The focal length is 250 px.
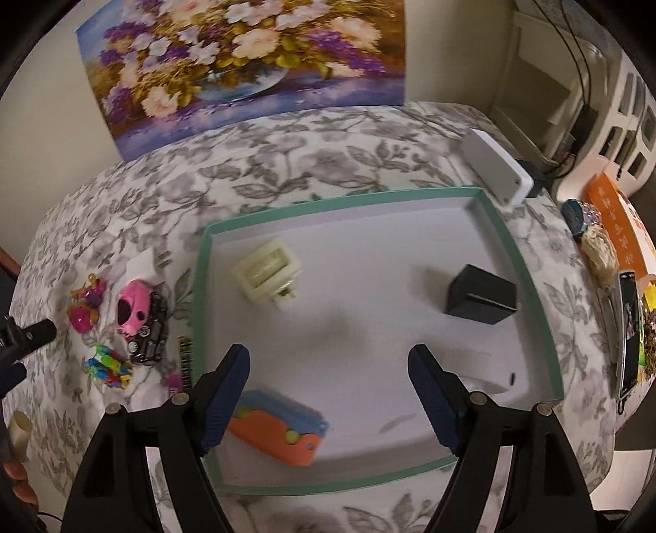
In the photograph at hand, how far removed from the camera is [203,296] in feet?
0.651

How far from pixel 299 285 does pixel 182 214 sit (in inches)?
7.24

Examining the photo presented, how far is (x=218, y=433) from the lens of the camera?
0.229 ft

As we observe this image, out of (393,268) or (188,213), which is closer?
(393,268)

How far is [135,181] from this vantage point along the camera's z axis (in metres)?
0.331

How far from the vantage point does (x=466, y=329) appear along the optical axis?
0.188m

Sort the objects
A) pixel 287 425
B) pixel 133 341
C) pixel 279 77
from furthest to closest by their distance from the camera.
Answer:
1. pixel 279 77
2. pixel 133 341
3. pixel 287 425

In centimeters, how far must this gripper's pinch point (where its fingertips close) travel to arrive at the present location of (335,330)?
6.9

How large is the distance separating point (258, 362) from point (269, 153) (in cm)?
26.6

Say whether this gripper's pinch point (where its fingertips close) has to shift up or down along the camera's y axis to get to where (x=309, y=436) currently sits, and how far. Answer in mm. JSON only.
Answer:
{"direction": "down", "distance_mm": 67}

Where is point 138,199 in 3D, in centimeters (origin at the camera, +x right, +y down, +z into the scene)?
(-29.9, -13.0, 30.2)

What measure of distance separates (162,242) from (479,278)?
0.331 meters

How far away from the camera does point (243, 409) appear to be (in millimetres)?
156

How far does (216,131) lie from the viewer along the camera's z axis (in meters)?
0.359

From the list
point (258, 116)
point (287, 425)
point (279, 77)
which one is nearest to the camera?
point (287, 425)

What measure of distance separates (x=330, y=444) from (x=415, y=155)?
332 millimetres

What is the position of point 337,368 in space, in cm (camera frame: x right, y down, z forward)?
(0.8, 6.6, 18.4)

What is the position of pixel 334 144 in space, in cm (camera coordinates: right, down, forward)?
(1.1, -18.4, 30.3)

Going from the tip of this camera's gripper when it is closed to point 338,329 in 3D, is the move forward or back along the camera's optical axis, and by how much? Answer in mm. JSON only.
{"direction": "forward", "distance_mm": 68}

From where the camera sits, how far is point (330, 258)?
0.739ft

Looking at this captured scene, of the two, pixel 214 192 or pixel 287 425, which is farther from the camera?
pixel 214 192

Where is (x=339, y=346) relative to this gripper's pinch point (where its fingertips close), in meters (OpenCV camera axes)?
(0.009, 0.014, 0.062)

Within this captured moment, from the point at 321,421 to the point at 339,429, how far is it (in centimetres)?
2.0

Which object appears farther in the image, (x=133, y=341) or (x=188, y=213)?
(x=188, y=213)

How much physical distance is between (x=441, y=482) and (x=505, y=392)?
0.302 feet

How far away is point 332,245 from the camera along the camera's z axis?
23.1 cm

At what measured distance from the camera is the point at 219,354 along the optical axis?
0.194 metres
